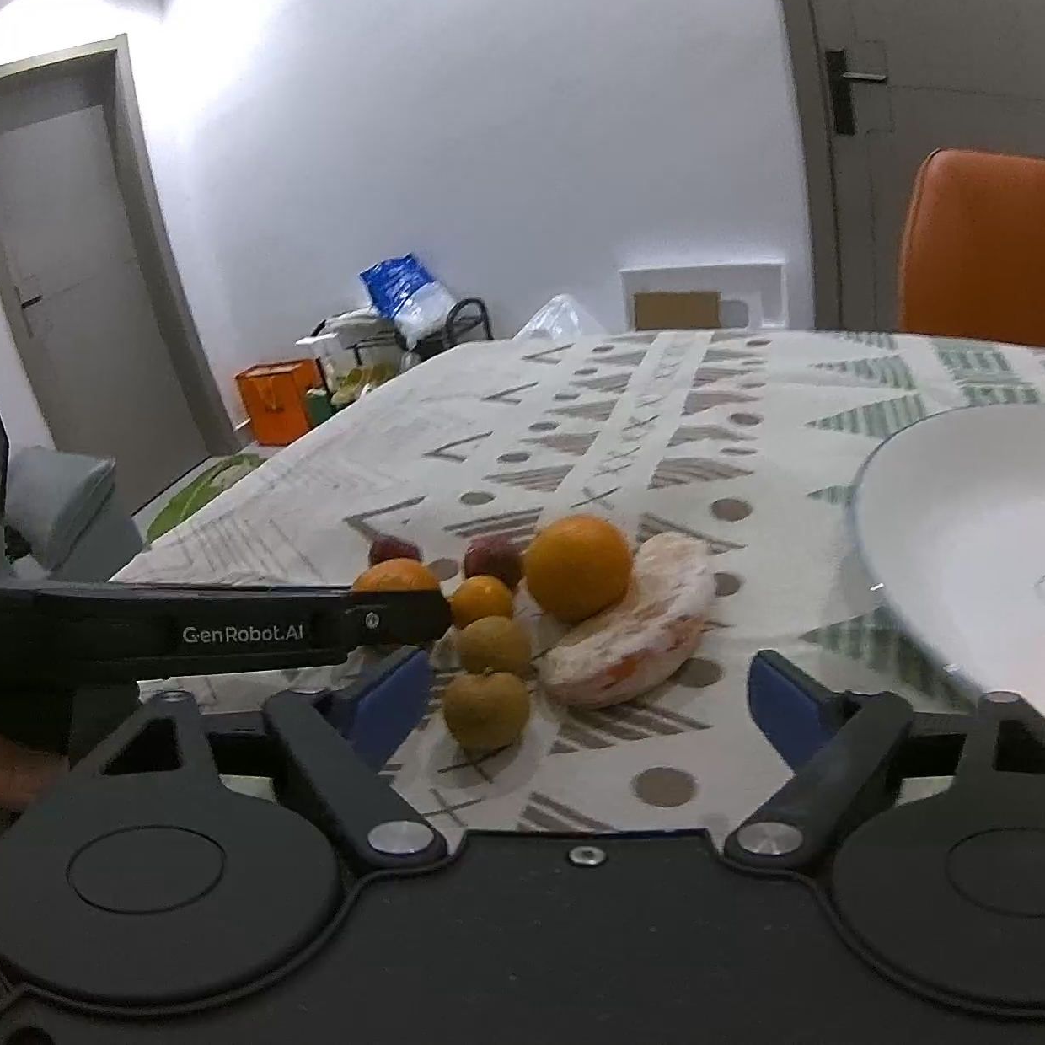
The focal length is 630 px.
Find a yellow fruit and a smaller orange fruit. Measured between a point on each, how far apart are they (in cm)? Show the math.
Yellow fruit: pixel (491, 643), depth ≈ 20.9 cm
Smaller orange fruit: pixel (482, 597), depth ≈ 23.1 cm
Offset in the image plane ≈ 1.4 cm
Depth offset = 23.1 - 20.9 = 2.2 cm
Total distance = √(offset in the image plane² + depth offset²) = √(1.4² + 2.2²) = 2.6 cm
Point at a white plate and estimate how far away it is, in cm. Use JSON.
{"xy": [969, 510], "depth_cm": 23.2}
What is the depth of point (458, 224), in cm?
179.0
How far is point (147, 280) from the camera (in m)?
2.022
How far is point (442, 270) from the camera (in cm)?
189.7
